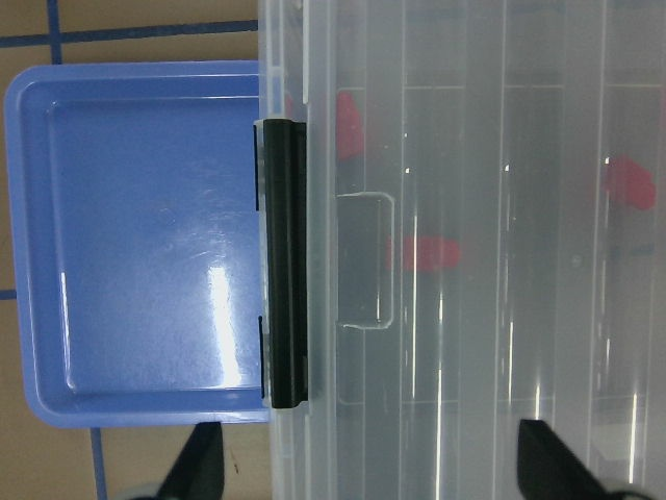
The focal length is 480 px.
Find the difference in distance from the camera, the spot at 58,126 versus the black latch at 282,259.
16.1 cm
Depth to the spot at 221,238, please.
46.6 cm
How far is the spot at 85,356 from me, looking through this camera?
47.1 cm
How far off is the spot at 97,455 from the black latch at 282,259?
33.9 cm
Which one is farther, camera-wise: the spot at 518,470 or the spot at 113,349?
the spot at 113,349
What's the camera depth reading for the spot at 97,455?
47.9 cm
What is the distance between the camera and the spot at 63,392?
46.7 cm
